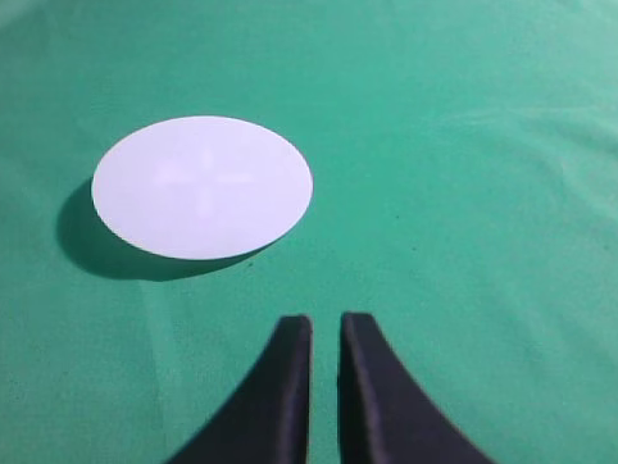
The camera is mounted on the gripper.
The lateral offset of the white plate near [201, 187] from the gripper fingertips is 3 inches to the left.
The white plate lies ahead of the gripper tips, along the gripper axis, by 9 inches.
